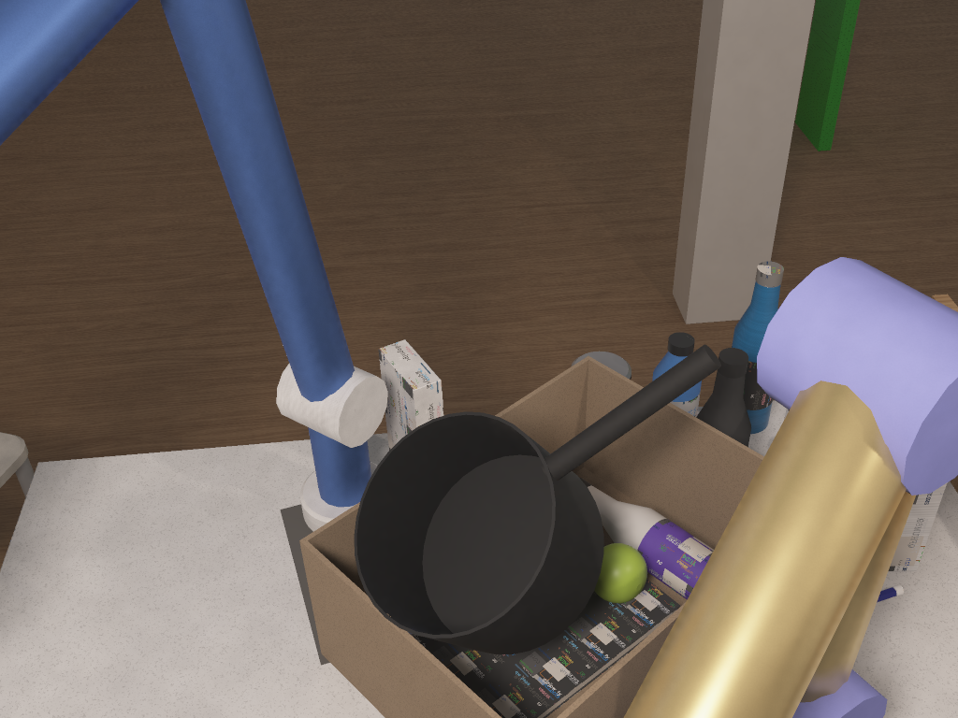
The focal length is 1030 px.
Question: What's the length of the vector from pixel <127, 514> to the pot at <492, 524>? Use centimeters. Round it. Say it as you would aloud.
Answer: Forty-nine centimetres

Question: The pot at <492, 524> is how far from the camera? Use centimeters. Round it. Say it as you would aloud.
Answer: One hundred centimetres

Question: From the camera's point of view, which is nearer: pixel <737, 493> or pixel <767, 439>?
Answer: Pixel <737, 493>

Question: Estimate the camera's range to pixel <80, 489>. Use centimeters. Round it. Say it as you would aloud.
Answer: One hundred twenty-seven centimetres

Question: Are the camera and pixel <831, 540> separated by more than 40 centimetres? Return a boolean.
Answer: True

Question: Range to pixel <127, 514>? Use centimeters. Round it. Say it as you would aloud.
Answer: One hundred twenty-three centimetres

Question: What depth does the camera see pixel <451, 355> at? Use centimeters. Round it. Say it as you would aloud.
Answer: Two hundred seventy centimetres

